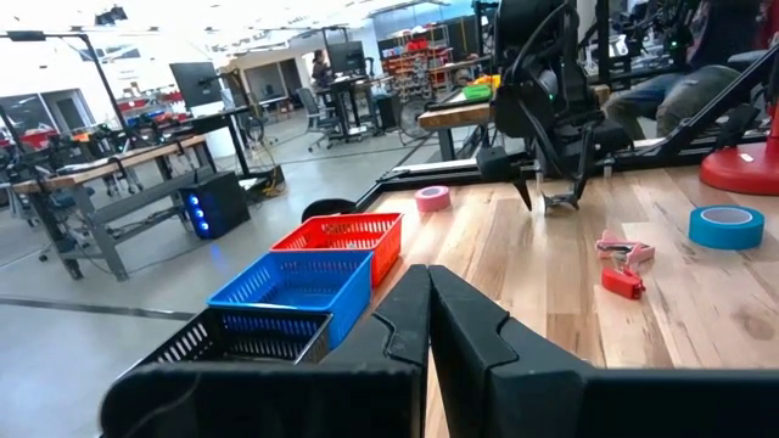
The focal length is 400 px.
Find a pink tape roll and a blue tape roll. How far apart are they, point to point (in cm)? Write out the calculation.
Pink tape roll: at (433, 200), depth ≈ 67.3 cm
Blue tape roll: at (726, 225), depth ≈ 39.5 cm
Offset across the image ≈ 27.1 cm
Depth offset = 67.3 - 39.5 = 27.8 cm
Straight-line distance = √(offset across the image² + depth offset²) = √(27.1² + 27.8²) = 38.8 cm
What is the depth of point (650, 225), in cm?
47.5
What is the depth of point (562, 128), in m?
0.464
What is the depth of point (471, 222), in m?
0.603
